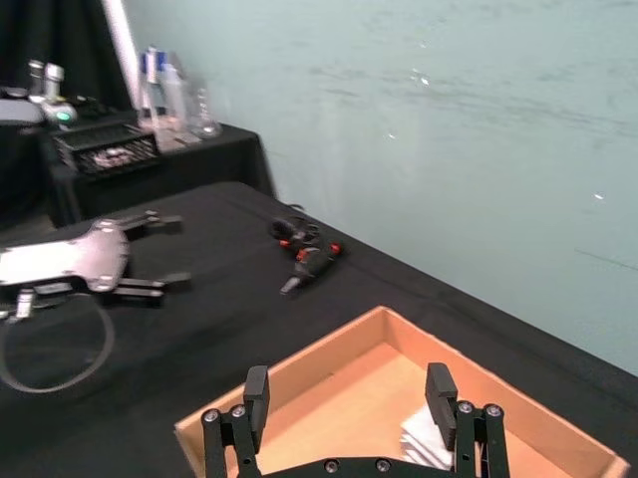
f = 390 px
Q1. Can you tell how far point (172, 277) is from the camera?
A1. 33.9 centimetres

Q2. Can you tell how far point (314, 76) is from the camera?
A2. 97.0 centimetres

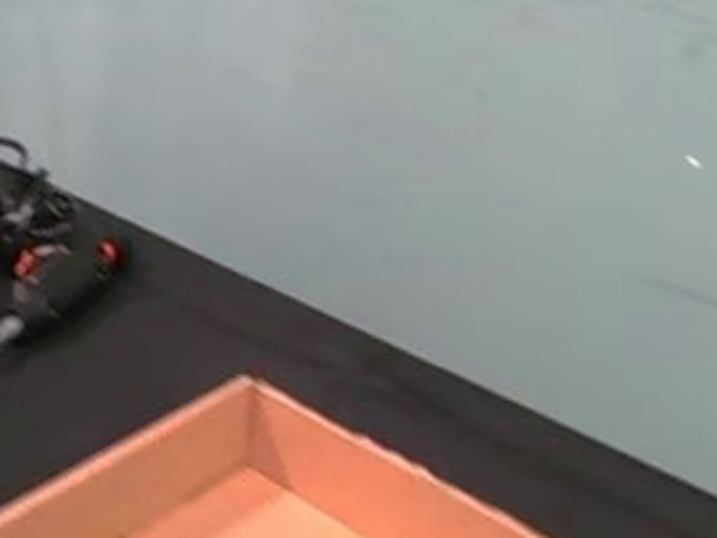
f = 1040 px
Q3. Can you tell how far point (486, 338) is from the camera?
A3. 82.8 centimetres

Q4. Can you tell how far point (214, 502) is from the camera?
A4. 39.7 centimetres

